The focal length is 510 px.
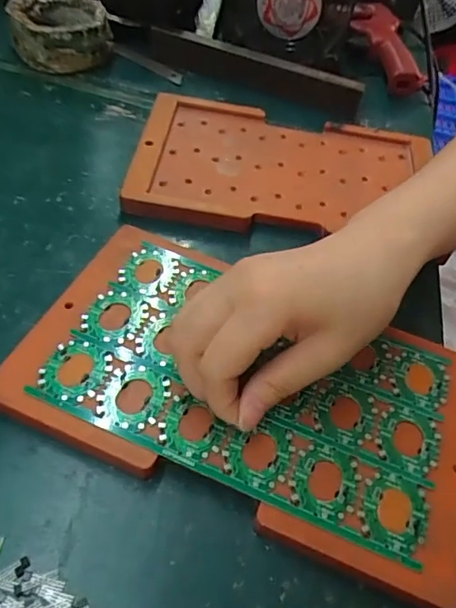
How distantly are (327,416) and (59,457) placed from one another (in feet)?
0.447

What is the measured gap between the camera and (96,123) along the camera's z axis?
0.420 meters

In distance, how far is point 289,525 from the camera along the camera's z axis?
0.232m

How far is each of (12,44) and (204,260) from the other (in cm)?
30.8

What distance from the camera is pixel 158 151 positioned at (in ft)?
1.281

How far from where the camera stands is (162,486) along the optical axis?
25.0 cm

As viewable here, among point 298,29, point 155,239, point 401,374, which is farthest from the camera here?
point 298,29

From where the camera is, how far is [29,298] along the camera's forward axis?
0.311m

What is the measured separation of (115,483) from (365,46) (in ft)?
1.661

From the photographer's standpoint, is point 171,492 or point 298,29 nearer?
point 171,492

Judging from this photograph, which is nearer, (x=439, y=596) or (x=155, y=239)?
(x=439, y=596)

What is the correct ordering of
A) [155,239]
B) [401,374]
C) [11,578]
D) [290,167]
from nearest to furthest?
[11,578] < [401,374] < [155,239] < [290,167]

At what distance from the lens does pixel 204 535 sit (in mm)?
239

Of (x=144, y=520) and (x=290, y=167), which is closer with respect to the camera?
(x=144, y=520)

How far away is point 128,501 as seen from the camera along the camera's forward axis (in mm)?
245

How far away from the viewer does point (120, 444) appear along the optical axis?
24.6 cm

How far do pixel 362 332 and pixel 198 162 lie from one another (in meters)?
0.213

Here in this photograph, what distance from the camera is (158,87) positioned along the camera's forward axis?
469mm

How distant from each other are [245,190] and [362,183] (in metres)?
0.099

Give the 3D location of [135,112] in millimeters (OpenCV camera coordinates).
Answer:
(-79, -165, 440)

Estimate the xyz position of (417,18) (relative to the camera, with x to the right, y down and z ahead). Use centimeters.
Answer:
(22.9, -34.5, 60.9)

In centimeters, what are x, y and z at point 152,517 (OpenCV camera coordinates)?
(-3.5, 10.0, 24.1)

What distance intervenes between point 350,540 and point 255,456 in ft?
0.187
